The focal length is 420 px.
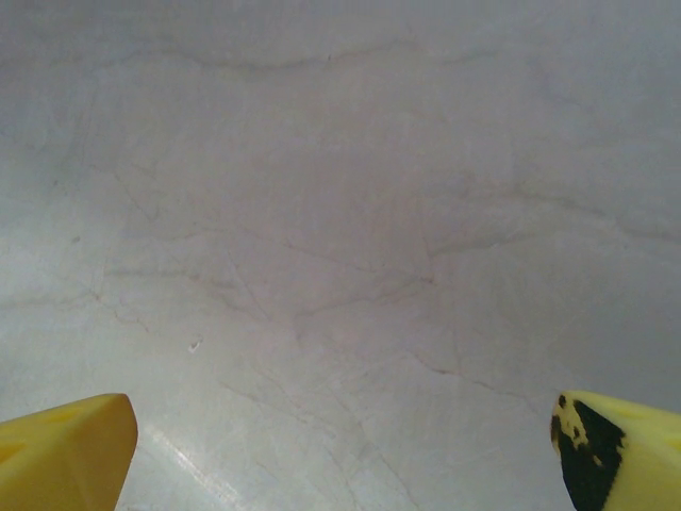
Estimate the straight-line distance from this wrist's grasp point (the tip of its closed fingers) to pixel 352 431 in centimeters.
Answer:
16.4

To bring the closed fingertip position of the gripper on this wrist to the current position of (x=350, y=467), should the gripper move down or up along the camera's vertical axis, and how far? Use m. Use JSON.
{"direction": "down", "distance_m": 0.085}

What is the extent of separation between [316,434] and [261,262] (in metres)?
0.116

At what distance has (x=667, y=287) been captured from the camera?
23.1 cm

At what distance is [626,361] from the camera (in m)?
0.225

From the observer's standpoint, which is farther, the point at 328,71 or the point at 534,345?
the point at 328,71

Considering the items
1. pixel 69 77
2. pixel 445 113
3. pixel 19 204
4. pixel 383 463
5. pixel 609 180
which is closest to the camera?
pixel 383 463

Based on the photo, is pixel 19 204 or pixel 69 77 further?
pixel 69 77

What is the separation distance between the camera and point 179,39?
363mm

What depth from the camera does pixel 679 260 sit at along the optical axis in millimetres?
234

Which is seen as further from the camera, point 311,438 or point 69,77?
point 69,77

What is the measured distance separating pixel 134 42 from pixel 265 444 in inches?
14.12

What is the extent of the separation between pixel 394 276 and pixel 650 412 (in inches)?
7.42

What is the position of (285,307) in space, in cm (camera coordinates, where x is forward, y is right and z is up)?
(27.2, -3.2, -3.3)

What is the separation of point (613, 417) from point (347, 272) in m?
0.202

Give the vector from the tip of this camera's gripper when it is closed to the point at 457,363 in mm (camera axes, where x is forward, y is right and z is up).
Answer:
(149, 69, -27)

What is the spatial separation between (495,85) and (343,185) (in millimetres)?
127

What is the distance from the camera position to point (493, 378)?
236 mm

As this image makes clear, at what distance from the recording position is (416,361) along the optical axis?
247 millimetres

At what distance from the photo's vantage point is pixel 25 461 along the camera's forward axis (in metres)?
0.064

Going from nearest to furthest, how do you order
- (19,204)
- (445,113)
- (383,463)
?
1. (383,463)
2. (445,113)
3. (19,204)

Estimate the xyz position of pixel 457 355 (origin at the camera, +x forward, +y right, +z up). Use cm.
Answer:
(24.3, 7.1, -5.7)

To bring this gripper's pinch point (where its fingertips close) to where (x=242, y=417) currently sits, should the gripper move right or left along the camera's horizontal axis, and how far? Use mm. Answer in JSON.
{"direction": "left", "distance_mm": 59}

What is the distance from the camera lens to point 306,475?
0.240 m

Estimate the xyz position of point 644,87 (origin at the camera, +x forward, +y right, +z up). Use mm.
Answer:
(268, 200, 109)

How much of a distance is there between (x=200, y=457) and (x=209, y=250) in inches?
5.27

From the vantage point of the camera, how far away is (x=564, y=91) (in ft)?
0.913
